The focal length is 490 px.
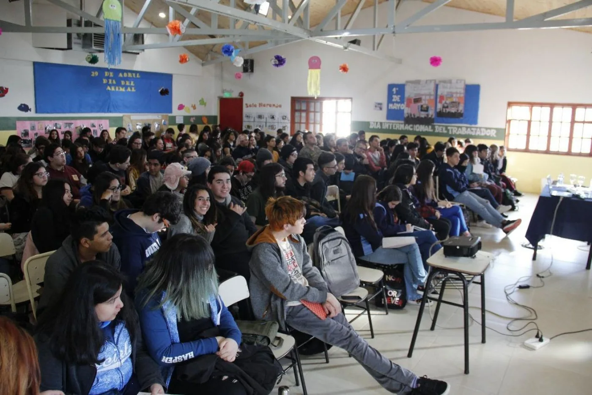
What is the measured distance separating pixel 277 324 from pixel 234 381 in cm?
54

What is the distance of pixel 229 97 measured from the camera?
13.9 m

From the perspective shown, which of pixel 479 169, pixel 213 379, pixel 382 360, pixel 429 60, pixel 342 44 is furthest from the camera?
pixel 429 60

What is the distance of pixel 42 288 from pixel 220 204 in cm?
135

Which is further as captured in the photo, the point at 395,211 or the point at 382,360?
the point at 395,211

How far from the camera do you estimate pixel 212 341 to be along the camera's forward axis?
85.2 inches

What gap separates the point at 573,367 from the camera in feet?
10.4

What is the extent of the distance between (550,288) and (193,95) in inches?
424

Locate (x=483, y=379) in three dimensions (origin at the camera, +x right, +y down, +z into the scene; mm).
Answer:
(1162, 1132, 3014)

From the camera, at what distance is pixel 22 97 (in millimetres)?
9234

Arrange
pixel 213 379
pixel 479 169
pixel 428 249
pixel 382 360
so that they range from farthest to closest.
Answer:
pixel 479 169
pixel 428 249
pixel 382 360
pixel 213 379

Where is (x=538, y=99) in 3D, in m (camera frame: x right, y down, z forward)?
(4.98, -2.01, 9.96)

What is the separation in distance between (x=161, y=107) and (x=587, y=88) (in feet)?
31.2

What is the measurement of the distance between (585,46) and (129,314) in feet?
33.3

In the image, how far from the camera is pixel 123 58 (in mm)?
10984

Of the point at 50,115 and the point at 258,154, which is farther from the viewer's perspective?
the point at 50,115

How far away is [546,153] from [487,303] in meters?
7.11

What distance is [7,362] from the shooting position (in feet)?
4.25

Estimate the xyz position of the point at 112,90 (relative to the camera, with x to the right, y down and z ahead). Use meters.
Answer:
(-4.16, -2.42, 10.98)

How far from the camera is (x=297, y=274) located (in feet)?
9.49

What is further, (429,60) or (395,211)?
(429,60)

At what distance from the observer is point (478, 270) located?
9.63ft

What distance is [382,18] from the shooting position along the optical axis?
38.3 feet
